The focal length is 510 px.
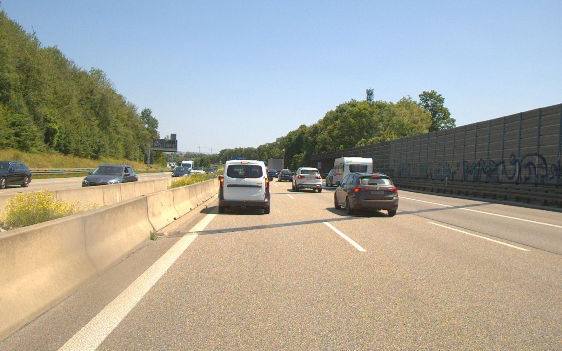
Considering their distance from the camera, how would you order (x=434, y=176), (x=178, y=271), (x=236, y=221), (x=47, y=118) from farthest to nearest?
(x=47, y=118), (x=434, y=176), (x=236, y=221), (x=178, y=271)

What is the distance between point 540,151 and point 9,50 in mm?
59512

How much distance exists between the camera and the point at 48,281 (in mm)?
5560

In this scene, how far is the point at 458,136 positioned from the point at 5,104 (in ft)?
175

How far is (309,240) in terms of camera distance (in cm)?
1122

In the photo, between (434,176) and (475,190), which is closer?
(475,190)

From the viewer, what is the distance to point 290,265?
323 inches

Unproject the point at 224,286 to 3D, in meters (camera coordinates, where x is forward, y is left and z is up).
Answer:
(6.72, 0.74, -1.38)

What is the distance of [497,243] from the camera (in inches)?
443

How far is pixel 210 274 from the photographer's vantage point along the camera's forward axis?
743cm

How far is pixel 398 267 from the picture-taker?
828 cm

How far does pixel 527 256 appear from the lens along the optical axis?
9517 millimetres

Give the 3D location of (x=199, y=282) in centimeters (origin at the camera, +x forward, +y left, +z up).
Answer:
(681, 108, -135)

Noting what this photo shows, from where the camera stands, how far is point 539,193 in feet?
82.7

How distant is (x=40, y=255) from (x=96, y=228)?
6.41ft

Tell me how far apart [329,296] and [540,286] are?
9.81ft

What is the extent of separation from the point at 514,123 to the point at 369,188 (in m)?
17.9

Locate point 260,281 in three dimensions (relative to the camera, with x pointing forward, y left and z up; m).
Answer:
(7.02, 0.28, -1.38)

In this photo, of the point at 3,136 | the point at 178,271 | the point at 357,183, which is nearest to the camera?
the point at 178,271

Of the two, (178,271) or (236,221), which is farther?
(236,221)

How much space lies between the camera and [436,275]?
767 cm

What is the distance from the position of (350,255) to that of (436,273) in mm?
1919

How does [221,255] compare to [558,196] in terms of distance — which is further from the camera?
[558,196]
